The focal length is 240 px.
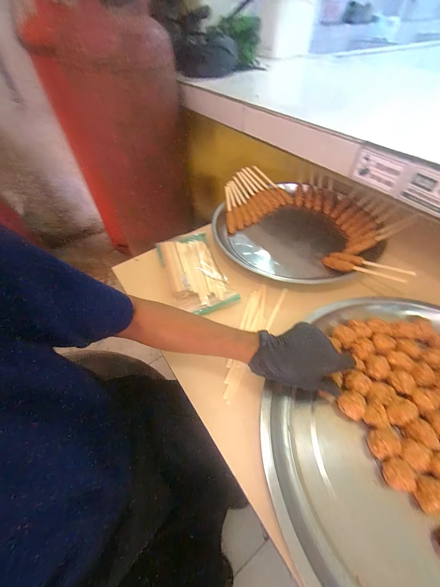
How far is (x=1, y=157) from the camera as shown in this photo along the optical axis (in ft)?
4.076

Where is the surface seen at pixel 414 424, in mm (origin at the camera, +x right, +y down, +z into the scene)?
(277, 186, 340)

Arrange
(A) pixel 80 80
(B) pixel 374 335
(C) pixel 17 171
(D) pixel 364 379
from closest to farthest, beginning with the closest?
(D) pixel 364 379 < (B) pixel 374 335 < (A) pixel 80 80 < (C) pixel 17 171

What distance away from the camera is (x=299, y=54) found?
1.249 metres

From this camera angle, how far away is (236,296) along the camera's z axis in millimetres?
509

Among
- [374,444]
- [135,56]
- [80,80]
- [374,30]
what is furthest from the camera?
[374,30]

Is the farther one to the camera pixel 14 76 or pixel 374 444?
pixel 14 76

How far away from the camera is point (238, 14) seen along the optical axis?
0.926m

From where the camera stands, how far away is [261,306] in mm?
512

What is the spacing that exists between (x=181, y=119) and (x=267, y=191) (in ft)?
1.840

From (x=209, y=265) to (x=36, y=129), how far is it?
4.320 ft

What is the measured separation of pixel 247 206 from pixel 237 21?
82.7cm

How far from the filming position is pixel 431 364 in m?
0.396

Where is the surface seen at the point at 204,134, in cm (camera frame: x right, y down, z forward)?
(-7.2, -72.3, 108.9)

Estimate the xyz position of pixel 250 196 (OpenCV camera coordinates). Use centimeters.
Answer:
(9.6, -30.8, 76.1)

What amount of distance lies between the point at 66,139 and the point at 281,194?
1.287 m

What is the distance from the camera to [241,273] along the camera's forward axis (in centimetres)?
58.2

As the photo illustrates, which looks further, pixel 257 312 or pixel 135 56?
pixel 135 56

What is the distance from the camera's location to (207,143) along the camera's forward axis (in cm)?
112.5

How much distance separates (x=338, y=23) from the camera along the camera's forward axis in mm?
1748

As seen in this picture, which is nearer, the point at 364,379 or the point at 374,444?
the point at 374,444

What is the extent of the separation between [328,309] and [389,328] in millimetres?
109

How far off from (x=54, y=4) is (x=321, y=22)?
1.784m
